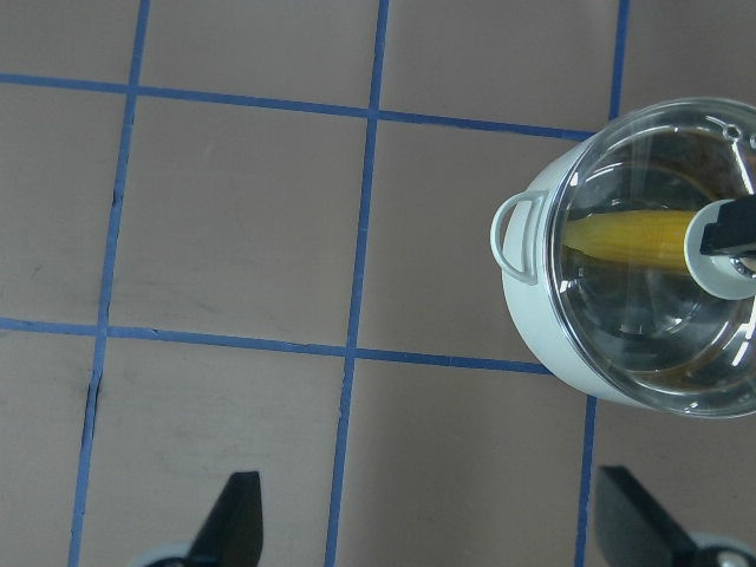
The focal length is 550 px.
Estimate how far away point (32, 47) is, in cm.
54.3
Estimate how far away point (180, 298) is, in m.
0.531
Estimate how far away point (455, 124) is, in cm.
55.1
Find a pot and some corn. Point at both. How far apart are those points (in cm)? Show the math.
Pot: pixel (626, 253), depth ≈ 46.6 cm
Corn: pixel (646, 239), depth ≈ 45.9 cm
Offset across the image ≈ 1.8 cm
Depth offset = 46.6 − 45.9 = 0.7 cm
Straight-line distance = √(offset across the image² + depth offset²) = √(1.8² + 0.7²) = 1.9 cm
